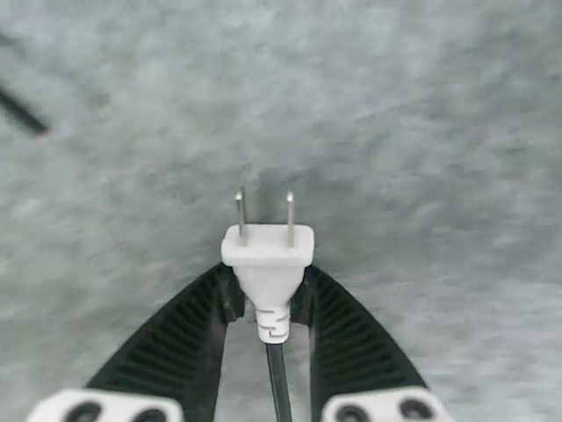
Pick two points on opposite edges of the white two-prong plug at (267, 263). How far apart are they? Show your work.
Real size: about 2.3 cm
Edge pixels: (221, 249), (303, 275)
Size in the image = sqrt((303 - 221)^2 + (275 - 249)^2) = 86 px
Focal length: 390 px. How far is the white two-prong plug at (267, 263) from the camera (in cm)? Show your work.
Depth = focal length * real size / size in the image = 390 * 2.3 / 86 = 10.4 cm
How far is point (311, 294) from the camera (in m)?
0.108
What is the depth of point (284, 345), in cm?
13.2
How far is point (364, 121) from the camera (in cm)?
9.7
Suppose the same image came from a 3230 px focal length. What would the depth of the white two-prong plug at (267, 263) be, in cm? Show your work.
Depth = focal length * real size / size in the image = 3230 * 2.3 / 86 = 86.4 cm
